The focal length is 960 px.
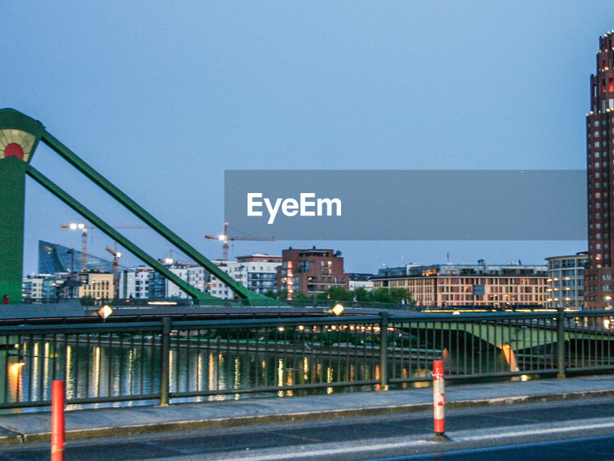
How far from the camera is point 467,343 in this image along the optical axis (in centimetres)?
1833

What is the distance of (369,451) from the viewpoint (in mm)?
10954

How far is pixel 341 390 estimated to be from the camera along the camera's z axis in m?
19.2

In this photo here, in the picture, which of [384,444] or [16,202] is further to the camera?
[16,202]

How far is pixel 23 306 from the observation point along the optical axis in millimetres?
67038

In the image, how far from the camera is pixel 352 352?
16.3m

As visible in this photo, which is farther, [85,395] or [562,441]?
[85,395]

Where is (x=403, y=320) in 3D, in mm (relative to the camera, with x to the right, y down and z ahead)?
(1636, 1528, 16163)

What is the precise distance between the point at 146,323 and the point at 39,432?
2768mm

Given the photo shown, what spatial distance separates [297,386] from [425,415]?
2267mm

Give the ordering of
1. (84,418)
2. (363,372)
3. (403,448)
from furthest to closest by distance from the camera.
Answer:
(363,372) → (84,418) → (403,448)

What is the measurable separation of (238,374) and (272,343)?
4.20 feet

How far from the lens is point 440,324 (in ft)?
59.7

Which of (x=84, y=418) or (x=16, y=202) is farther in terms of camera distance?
(x=16, y=202)

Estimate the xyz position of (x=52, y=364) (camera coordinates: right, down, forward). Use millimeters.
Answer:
(-3872, 2047, 14940)

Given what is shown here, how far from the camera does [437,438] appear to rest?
11.3 m

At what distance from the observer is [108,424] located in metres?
12.7

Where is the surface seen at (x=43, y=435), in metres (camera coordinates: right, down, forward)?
(-3.27, 2.56, 12.22)

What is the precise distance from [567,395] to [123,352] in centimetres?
742

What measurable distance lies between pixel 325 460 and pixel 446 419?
3.68 meters

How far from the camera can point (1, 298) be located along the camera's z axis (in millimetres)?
74999

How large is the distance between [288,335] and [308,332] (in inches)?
14.3

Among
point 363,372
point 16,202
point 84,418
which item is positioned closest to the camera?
point 84,418
